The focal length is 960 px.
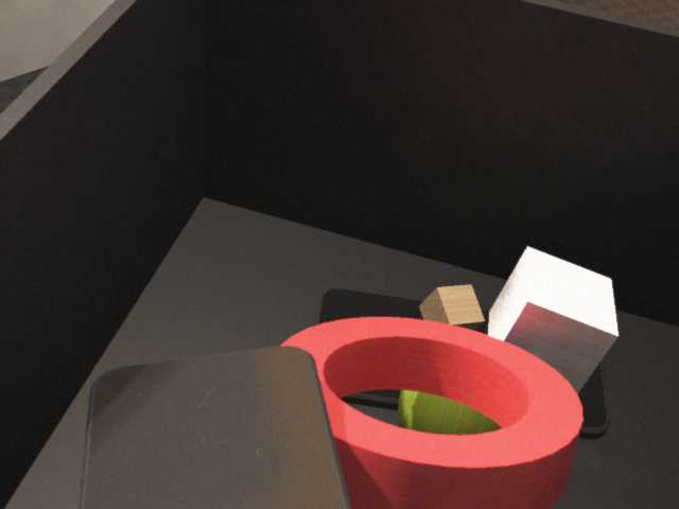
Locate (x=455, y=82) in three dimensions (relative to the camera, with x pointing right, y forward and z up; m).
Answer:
(0.057, 0.469, 0.085)

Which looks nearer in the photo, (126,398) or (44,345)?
(126,398)

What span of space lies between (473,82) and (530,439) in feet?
0.684

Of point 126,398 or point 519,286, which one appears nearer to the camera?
point 126,398

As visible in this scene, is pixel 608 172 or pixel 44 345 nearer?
pixel 44 345

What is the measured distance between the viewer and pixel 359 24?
1.522 feet

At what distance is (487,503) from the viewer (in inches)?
11.94

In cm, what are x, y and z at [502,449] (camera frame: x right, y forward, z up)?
(5.3, 30.9, -6.3)

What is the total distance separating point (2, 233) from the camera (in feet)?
1.113

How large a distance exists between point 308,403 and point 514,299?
13.6 centimetres

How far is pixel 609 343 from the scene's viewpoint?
392mm

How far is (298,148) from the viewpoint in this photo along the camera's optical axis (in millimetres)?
523

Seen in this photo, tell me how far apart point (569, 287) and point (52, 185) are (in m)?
0.215

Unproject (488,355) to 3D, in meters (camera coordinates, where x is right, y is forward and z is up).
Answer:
(0.059, 0.376, -0.040)

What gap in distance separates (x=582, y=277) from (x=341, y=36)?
16.7cm

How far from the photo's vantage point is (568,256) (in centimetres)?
51.9

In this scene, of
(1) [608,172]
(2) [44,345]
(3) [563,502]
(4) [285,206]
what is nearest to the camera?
(2) [44,345]

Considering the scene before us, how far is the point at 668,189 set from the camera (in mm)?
474

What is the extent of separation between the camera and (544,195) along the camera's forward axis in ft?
1.633

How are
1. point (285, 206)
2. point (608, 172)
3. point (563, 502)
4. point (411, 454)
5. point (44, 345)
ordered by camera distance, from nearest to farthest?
point (411, 454) → point (44, 345) → point (563, 502) → point (608, 172) → point (285, 206)

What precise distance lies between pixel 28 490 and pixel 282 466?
0.181m

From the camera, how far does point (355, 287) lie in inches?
20.65

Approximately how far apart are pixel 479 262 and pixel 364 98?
118 mm
